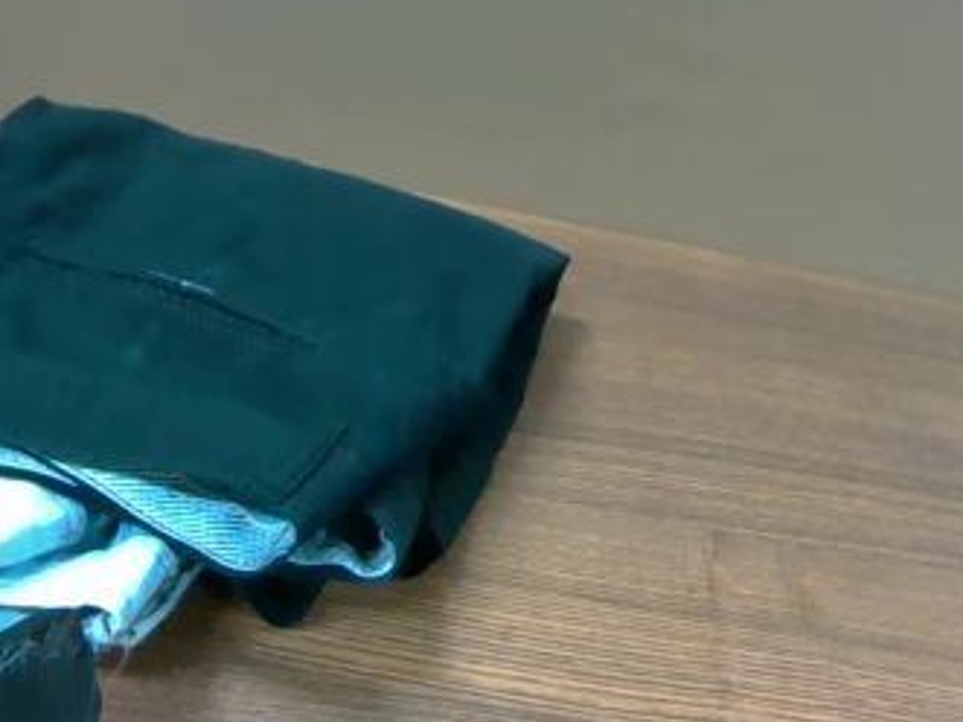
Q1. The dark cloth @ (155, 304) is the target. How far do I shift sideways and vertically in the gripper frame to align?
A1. 14.1 cm to the left, 6.7 cm down

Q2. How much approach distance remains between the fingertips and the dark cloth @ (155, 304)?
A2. 22.7 cm

